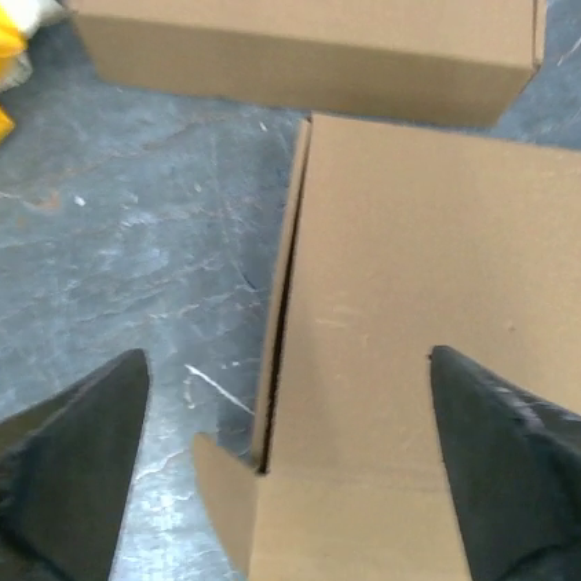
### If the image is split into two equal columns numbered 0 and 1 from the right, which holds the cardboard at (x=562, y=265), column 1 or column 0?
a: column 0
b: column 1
a: column 0

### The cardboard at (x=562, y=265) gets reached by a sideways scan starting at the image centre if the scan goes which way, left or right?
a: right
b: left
a: right

